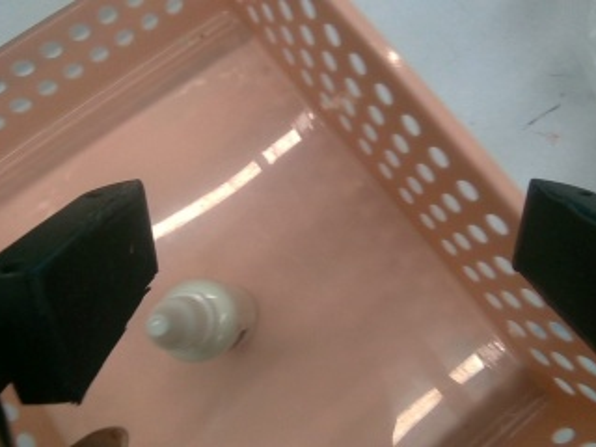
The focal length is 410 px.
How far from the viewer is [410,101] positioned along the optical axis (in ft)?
0.437

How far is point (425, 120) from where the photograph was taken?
132 millimetres

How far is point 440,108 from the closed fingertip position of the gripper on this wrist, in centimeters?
5.2

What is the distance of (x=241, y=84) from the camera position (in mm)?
221

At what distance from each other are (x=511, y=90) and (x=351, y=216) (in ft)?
0.371

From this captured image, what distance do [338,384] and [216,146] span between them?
13.5 cm

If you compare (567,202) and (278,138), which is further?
(278,138)

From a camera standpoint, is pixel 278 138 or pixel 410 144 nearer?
pixel 410 144

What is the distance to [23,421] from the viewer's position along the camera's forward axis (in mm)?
180

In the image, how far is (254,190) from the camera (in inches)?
8.26

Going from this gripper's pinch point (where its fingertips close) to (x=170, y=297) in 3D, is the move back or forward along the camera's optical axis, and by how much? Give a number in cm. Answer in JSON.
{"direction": "forward", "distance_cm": 2.8}

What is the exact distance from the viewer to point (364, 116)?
0.170 metres

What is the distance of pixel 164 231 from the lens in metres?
0.208

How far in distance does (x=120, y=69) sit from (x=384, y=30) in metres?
0.146

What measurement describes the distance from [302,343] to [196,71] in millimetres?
156

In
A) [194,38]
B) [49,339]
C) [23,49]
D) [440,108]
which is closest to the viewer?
[49,339]

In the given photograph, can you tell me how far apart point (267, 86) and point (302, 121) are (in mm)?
28

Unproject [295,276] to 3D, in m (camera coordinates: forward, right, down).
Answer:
(0.201, -0.001, 0.026)

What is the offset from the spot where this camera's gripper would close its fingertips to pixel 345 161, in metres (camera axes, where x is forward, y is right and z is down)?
(0.102, 0.015, -0.028)

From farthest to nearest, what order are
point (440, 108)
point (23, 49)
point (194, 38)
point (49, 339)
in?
point (194, 38)
point (23, 49)
point (440, 108)
point (49, 339)

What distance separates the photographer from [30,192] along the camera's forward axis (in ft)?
0.708

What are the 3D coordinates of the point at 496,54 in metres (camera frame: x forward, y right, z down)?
(0.219, 0.110, -0.093)

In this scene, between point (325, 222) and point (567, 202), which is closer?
point (567, 202)

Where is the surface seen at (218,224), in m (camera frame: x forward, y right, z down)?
(0.207, -0.040, 0.001)

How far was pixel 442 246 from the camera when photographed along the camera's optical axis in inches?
7.30

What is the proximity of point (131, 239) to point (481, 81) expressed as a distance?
0.672 ft

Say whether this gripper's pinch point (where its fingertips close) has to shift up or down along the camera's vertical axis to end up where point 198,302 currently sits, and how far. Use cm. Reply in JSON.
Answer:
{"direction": "down", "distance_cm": 3.1}
